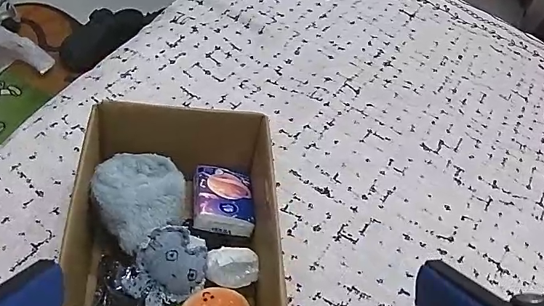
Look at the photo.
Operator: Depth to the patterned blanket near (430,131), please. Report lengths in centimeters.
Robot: around 62.1 centimeters
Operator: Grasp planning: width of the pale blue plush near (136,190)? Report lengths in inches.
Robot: around 3.0 inches
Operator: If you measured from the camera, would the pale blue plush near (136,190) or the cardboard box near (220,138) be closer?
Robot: the pale blue plush
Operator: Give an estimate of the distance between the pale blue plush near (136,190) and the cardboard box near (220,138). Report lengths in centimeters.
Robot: around 10.5 centimeters
